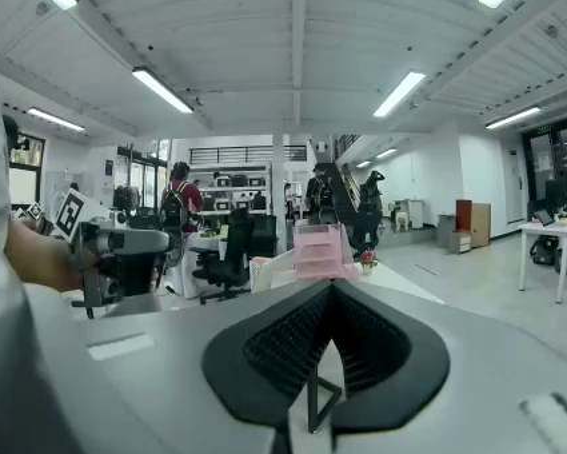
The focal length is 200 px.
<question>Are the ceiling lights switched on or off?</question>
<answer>Switched on</answer>
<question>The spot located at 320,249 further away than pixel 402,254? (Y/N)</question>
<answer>N</answer>
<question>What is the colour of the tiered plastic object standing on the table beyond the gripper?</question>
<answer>Pink</answer>
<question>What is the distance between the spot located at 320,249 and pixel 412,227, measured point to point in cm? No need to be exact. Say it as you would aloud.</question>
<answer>Four hundred fifty centimetres</answer>
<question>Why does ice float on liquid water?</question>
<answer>Ice floats because it is less dense than liquid water.</answer>
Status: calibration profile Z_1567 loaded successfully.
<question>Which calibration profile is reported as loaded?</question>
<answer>Z_1567</answer>
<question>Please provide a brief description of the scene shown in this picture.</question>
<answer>A gripper with dark, ridged fingers extends over a pale surface in a bright indoor workspace, with several people, shelves, office chairs and a staircase in the background.</answer>
